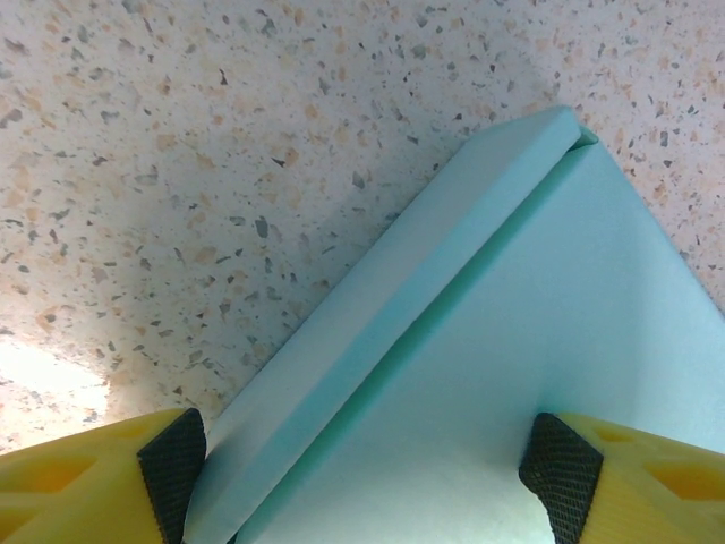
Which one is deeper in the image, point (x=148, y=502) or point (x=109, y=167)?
point (x=109, y=167)
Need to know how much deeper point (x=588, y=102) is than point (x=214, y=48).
around 2.8 centimeters
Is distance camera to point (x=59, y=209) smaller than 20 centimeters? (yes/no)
yes
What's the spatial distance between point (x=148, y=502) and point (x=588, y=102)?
around 14.2 centimeters
